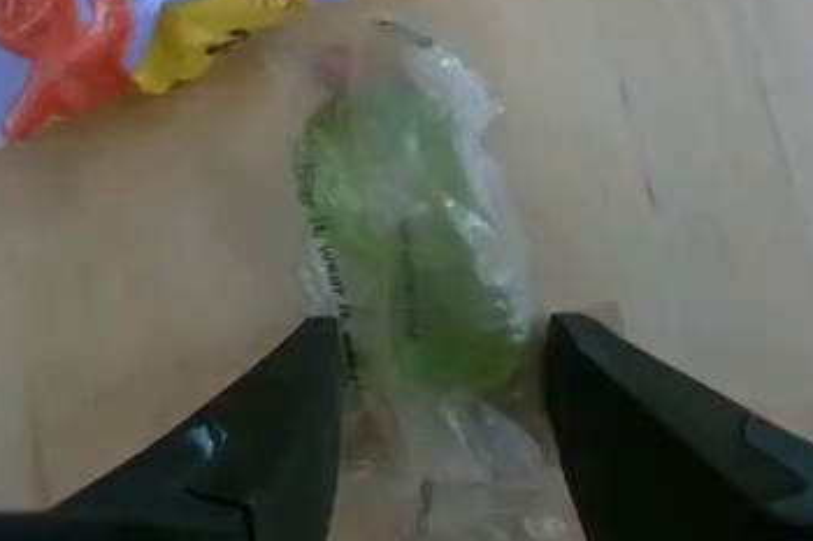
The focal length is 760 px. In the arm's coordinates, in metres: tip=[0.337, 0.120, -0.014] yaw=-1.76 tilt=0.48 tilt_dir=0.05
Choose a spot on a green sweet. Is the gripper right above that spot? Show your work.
Green sweet: at (407, 235)
Spot straight below the gripper: (467, 359)
Error right in the image ≈ -0.007 m
Error up in the image ≈ 0.017 m
Image right, in the arm's axes = (cos(yaw), sin(yaw)) = (cos(-1.76), sin(-1.76)) = (-0.188, -0.982)
Image up, in the arm's axes = (-sin(yaw), cos(yaw)) = (0.982, -0.188)
Move = error right × image right + error up × image up = -0.007 × (-0.188, -0.982) + 0.017 × (0.982, -0.188) = (0.018, 0.004) m
Goal = tip + move = (0.337, 0.120) + (0.018, 0.004) = (0.355, 0.124) m
Distance to move = √(0.018² + 0.004²) = 0.018 m
Lined up (within 0.02 m)? 0.018 < 0.02, so yes
